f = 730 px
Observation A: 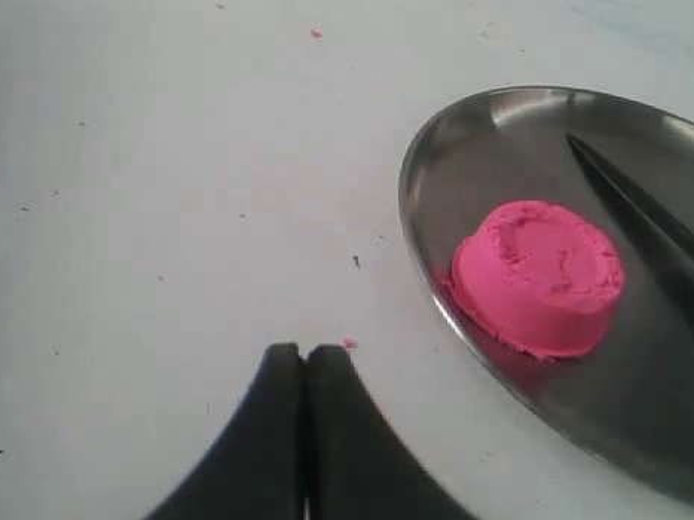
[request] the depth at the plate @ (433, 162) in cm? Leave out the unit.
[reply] 38.4
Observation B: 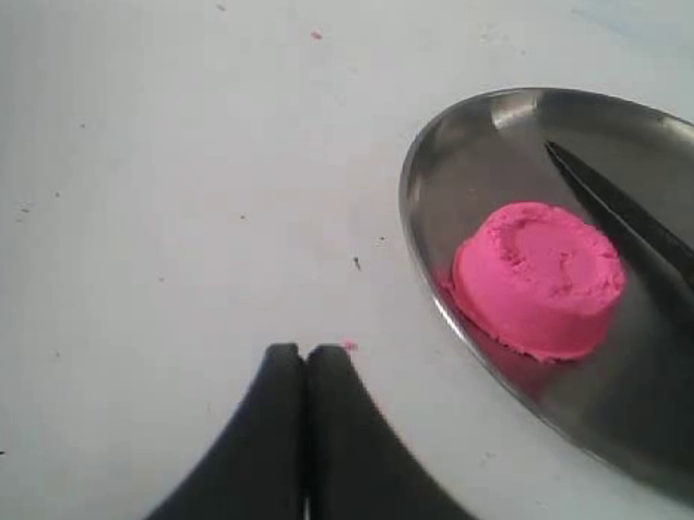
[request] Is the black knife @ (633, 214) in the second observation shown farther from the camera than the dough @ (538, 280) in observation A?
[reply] yes
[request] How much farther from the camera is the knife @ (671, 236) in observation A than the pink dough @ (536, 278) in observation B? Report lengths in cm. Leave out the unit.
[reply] 8.2
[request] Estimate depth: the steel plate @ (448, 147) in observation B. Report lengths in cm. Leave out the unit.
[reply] 39.7
